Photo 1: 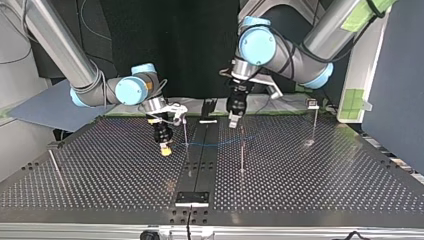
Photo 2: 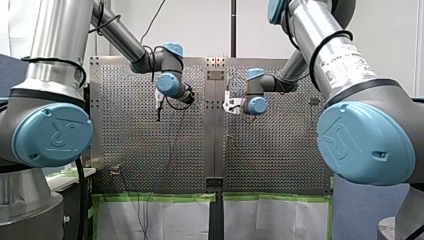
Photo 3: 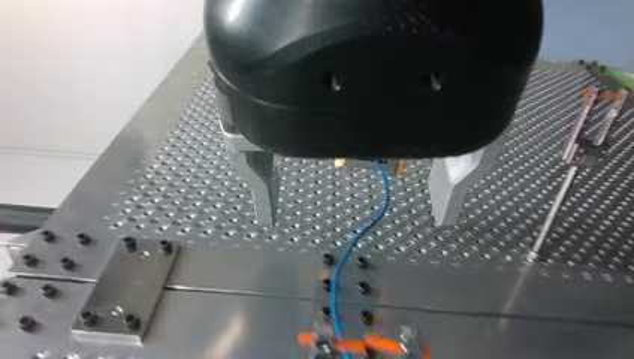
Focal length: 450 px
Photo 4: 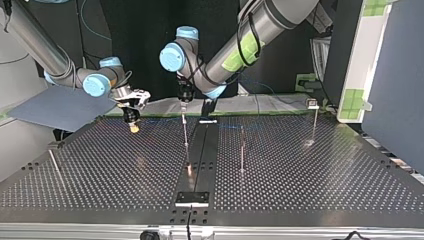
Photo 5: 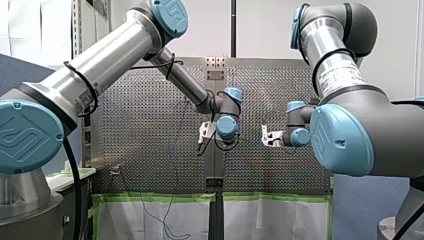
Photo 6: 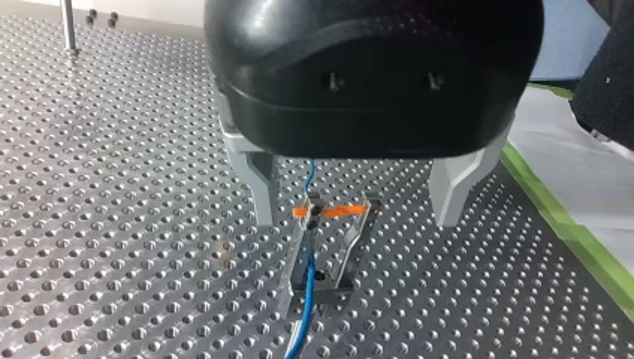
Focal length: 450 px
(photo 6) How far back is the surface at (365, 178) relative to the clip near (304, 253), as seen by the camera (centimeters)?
31.5cm

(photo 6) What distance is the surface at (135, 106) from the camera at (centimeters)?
50.7cm

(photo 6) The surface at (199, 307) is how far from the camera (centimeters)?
32.3cm

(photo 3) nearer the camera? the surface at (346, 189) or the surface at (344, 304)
the surface at (344, 304)

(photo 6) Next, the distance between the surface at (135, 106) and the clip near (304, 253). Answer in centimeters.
39.9cm

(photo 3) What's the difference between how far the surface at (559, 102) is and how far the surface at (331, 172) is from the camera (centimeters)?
24.1cm

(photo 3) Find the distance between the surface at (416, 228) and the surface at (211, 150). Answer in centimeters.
25.5cm

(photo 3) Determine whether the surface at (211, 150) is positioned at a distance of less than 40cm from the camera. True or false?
false

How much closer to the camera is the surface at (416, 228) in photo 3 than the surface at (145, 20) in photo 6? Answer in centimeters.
26.0cm

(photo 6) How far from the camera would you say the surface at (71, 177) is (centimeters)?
39.5cm

